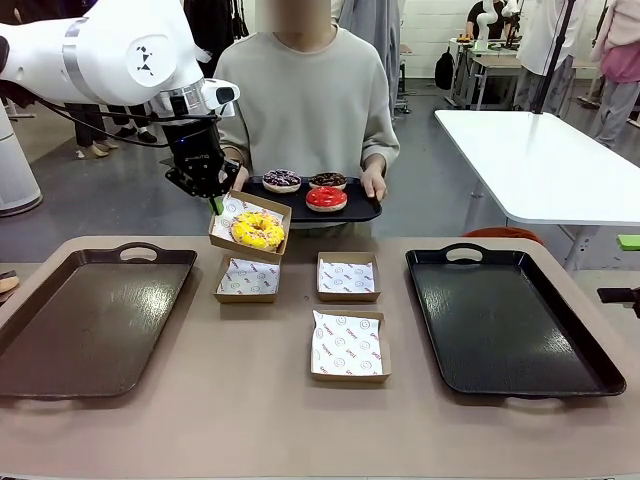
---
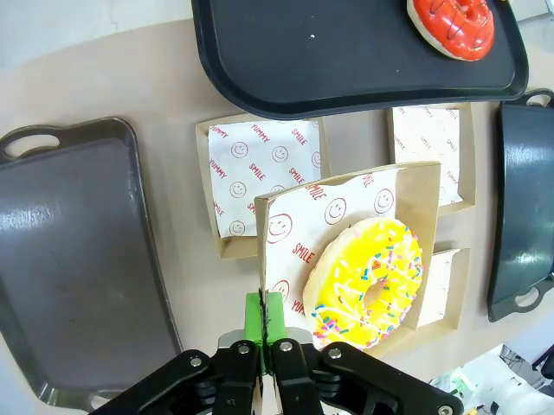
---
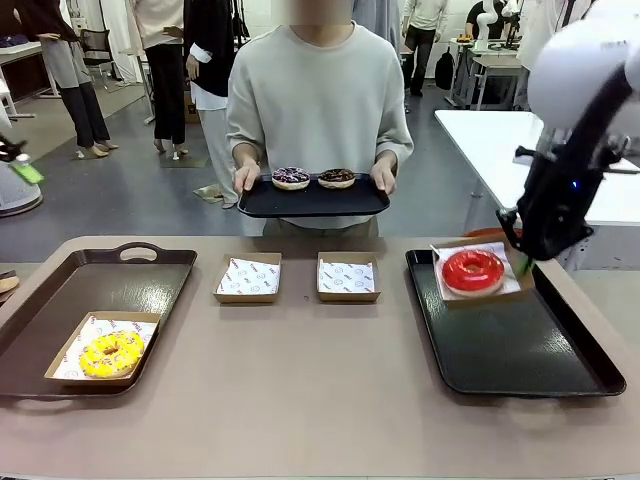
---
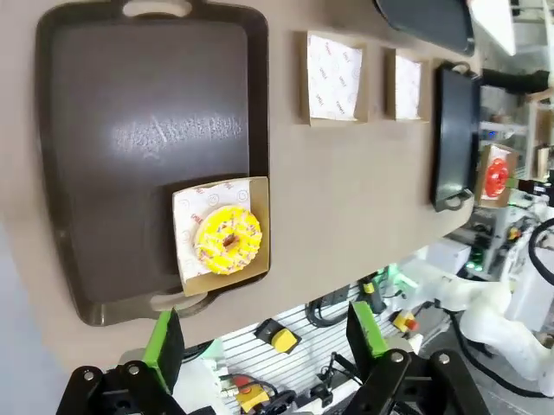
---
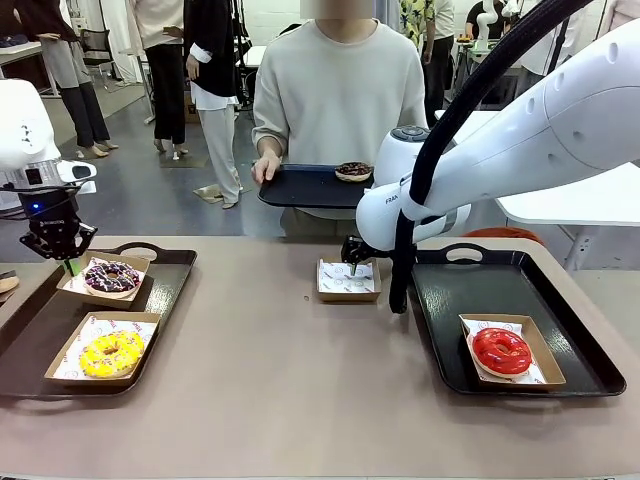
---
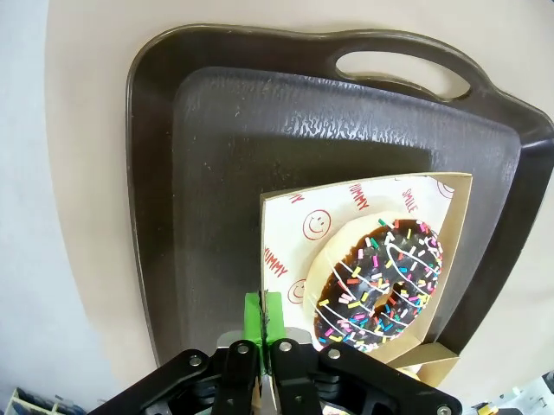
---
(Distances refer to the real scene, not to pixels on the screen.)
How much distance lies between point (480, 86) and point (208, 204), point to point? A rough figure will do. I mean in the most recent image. 7 inches
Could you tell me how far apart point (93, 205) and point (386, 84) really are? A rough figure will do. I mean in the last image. 8 inches
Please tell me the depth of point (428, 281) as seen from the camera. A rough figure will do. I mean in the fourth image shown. 36 inches
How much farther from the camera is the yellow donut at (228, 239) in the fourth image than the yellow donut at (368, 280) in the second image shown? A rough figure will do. 9 inches
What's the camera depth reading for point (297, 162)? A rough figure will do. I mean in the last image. 7 inches
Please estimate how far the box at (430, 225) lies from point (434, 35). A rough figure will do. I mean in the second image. 6 inches
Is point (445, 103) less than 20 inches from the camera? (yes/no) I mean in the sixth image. yes
